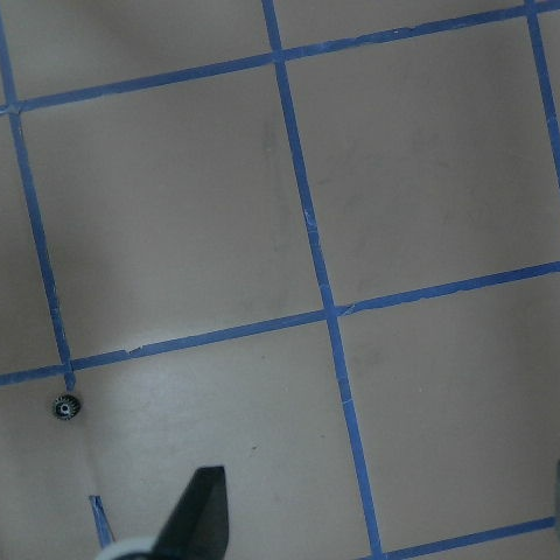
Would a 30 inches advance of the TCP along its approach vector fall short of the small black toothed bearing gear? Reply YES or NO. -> NO.
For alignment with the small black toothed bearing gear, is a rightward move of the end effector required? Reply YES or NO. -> NO.
